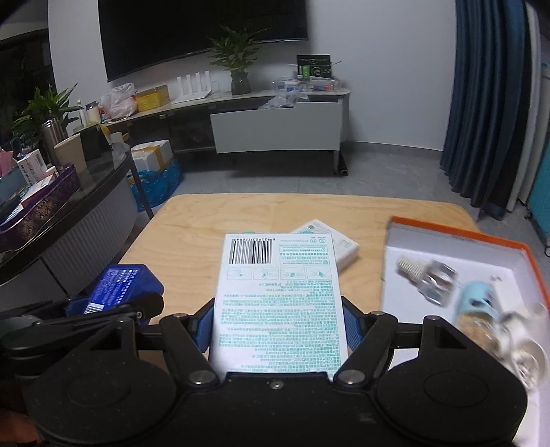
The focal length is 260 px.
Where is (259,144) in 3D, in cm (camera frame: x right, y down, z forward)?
(-9.0, -46.2, 116.9)

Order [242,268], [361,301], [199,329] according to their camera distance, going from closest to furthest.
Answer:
[199,329]
[242,268]
[361,301]

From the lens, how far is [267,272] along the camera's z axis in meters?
0.14

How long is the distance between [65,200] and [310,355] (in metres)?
0.58

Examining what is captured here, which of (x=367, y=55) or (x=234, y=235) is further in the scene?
(x=367, y=55)

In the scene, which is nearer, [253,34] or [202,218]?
[202,218]

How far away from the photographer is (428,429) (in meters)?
0.03

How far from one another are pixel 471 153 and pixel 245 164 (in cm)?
130.4

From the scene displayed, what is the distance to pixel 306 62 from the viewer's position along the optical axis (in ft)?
3.88

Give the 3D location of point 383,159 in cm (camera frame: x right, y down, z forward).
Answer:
(68.4, -53.4, 150.2)

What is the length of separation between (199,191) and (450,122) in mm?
1543

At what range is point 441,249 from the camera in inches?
11.83

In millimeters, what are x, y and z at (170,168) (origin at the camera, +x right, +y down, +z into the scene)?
(-586, -399, 1283)

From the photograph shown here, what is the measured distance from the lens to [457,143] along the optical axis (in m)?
1.16

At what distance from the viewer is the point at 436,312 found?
0.803 ft

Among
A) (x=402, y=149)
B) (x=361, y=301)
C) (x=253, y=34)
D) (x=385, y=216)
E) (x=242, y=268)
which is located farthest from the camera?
(x=402, y=149)

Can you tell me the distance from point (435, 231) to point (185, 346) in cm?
32.6

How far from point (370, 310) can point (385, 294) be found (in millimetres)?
30

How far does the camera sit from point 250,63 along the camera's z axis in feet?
3.71

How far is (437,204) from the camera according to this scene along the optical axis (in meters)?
0.41

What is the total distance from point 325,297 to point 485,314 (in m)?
0.19

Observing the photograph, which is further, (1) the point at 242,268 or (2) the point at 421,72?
(2) the point at 421,72

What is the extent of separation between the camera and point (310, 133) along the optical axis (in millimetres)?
1102
